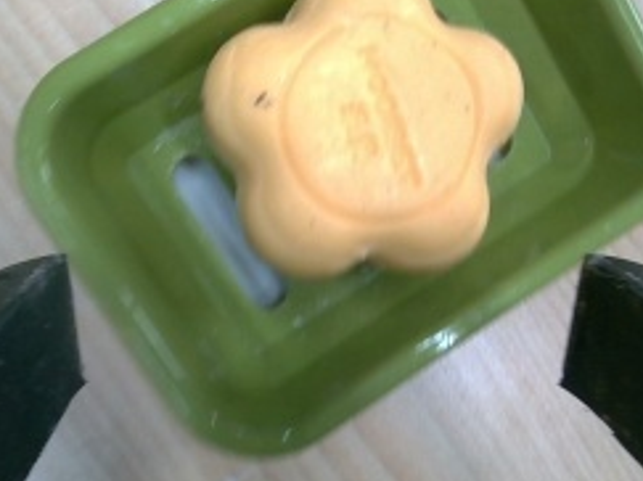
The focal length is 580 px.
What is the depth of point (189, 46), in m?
0.12
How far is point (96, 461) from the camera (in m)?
0.15
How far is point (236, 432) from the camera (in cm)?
11.1
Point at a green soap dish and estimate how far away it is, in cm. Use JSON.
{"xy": [265, 373], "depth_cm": 14.4}
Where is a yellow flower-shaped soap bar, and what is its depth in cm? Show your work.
Pixel: (363, 96)
Edges: (243, 227), (490, 40)
Apparent size = √((490 - 243)² + (227 - 40)²) = 310 px
Real size ≈ 5.6 cm
Depth = focal length · real size / apparent size = 580 · 5.6 / 310 = 10.5 cm
